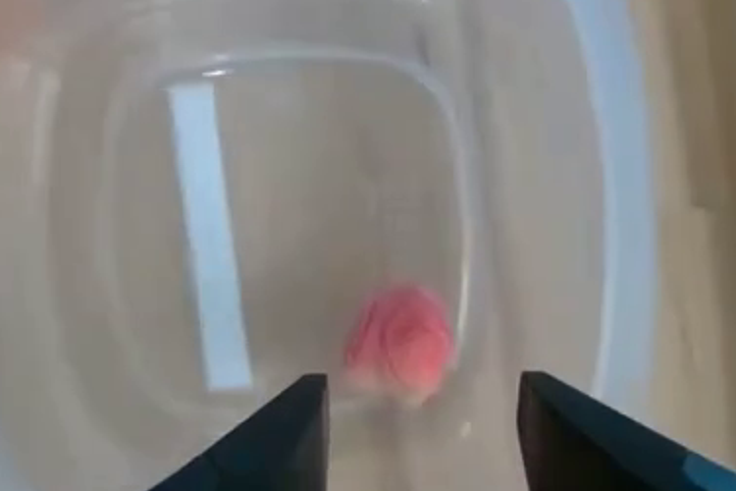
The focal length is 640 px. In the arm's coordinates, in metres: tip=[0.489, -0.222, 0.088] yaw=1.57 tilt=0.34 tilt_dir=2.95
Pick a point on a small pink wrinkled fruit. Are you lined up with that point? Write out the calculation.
Small pink wrinkled fruit: pixel (401, 344)
Spot straight below the gripper: (390, 349)
Offset right in the picture ≈ 0.003 m
Offset up in the picture ≈ 0.002 m
Picture right, in the arm's axes = (cos(yaw), sin(yaw)) = (cos(1.57), sin(1.57)) = (0.001, 1.000)
Picture up, in the arm's axes = (-sin(yaw), cos(yaw)) = (-1.000, 0.001)
Move = offset right × picture right + offset up × picture up = 0.003 × (0.001, 1.000) + 0.002 × (-1.000, 0.001) = (-0.002, 0.003) m
Goal = tip + move = (0.489, -0.222) + (-0.002, 0.003) = (0.487, -0.219) m
Distance to move = √((-0.002)² + 0.003²) = 0.004 m
Lined up (within 0.02 m)? 0.004 < 0.02, so yes
